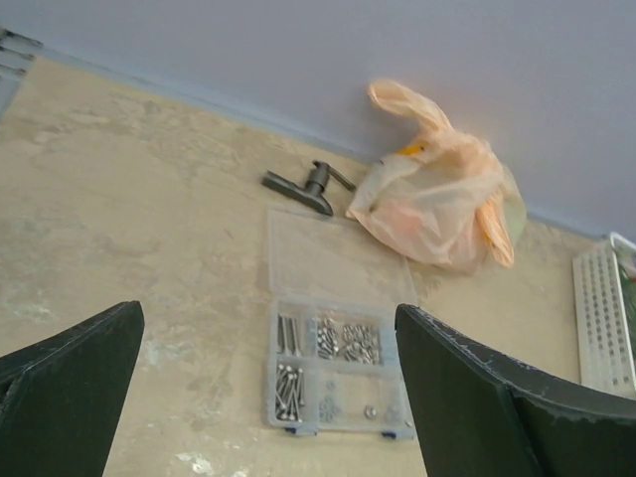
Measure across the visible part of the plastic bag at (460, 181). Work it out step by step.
True size ≈ 20.9 cm
Edge pixels: (373, 166), (517, 192)
Size in the image = sqrt((517 - 373)^2 + (192 - 166)^2) = 146 px
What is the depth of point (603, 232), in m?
0.860
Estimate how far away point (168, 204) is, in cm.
51.4
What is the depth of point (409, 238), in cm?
55.7
